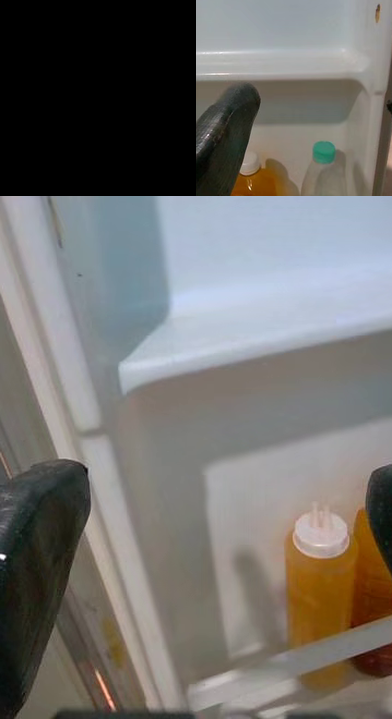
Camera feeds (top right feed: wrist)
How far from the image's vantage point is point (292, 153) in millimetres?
294

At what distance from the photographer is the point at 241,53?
0.763 feet

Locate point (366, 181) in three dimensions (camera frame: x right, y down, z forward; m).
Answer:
(0.081, 0.093, 0.234)

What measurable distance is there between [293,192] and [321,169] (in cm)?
6.3

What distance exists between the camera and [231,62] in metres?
0.225

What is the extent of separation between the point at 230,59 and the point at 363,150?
17.6cm

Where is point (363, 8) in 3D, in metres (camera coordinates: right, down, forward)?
(0.068, -0.086, 0.195)

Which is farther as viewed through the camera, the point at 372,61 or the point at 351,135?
the point at 351,135

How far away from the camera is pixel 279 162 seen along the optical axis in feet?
0.985

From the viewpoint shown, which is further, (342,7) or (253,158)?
(253,158)

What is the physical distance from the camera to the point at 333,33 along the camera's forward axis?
0.219 meters

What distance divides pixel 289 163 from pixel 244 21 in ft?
0.639

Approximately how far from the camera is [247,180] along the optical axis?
282 millimetres

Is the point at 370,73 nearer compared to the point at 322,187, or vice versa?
the point at 370,73

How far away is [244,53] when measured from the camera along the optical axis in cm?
23.2

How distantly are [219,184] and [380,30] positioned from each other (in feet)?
0.537

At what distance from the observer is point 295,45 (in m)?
0.226

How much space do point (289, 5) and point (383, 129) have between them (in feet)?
0.501

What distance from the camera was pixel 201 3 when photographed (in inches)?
8.53

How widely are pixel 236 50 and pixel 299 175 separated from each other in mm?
192

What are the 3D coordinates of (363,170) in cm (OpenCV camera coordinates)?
(7.9, 8.2, 23.7)
